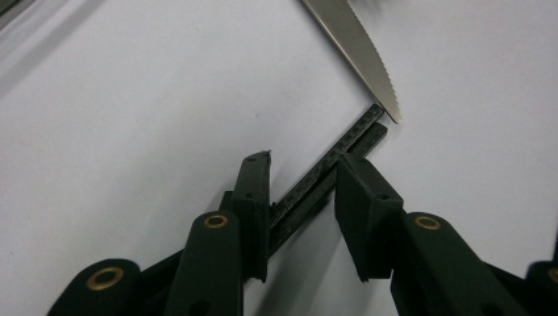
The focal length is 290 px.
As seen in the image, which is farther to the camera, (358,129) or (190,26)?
(190,26)

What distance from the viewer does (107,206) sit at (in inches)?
4.52

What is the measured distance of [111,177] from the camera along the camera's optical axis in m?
0.119

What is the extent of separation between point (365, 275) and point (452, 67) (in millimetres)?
113

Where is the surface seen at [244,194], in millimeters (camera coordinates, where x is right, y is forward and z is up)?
(-9, 76, -10)

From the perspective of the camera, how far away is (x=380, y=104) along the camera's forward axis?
5.03 inches

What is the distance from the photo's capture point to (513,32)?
143 mm

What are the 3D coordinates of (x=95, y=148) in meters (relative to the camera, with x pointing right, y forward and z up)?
(-0.080, 0.124, 0.004)

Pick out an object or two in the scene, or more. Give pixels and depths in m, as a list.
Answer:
- table knife [358, 50]: 0.133 m

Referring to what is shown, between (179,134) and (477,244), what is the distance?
0.419 ft

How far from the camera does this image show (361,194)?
76 mm

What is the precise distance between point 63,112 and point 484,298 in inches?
6.43

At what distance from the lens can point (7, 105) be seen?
0.132 metres

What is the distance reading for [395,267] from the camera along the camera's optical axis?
0.072 m

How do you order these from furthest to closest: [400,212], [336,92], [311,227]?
[336,92], [311,227], [400,212]

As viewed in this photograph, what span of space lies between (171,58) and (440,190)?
0.136m

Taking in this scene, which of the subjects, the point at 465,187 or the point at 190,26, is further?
the point at 190,26

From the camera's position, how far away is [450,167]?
11.8cm
